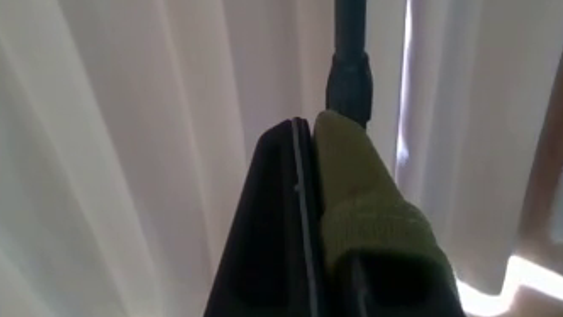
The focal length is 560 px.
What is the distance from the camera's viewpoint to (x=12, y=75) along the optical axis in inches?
21.99

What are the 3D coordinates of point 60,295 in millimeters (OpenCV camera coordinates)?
(-348, 217, 864)

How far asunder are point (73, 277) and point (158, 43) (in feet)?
1.47

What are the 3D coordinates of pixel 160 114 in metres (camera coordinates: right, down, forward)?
(-0.136, -0.049, 0.621)

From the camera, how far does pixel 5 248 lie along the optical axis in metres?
0.76

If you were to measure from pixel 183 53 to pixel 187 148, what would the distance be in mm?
129

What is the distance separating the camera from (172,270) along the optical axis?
844 mm

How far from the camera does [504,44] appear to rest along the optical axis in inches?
24.38

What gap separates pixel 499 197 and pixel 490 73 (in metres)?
0.22

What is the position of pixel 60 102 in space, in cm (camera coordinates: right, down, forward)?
(-23.9, -6.0, 59.5)

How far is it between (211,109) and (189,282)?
35.5 centimetres

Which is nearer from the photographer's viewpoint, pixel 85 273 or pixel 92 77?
pixel 92 77

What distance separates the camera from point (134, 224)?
2.478ft

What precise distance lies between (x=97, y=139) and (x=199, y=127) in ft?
0.39

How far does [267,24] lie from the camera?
1.919 ft

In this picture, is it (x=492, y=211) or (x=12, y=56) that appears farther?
(x=492, y=211)

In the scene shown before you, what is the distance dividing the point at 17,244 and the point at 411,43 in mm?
580

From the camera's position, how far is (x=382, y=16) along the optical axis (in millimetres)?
567

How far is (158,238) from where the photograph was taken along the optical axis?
2.573 feet

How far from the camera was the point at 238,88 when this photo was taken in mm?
628
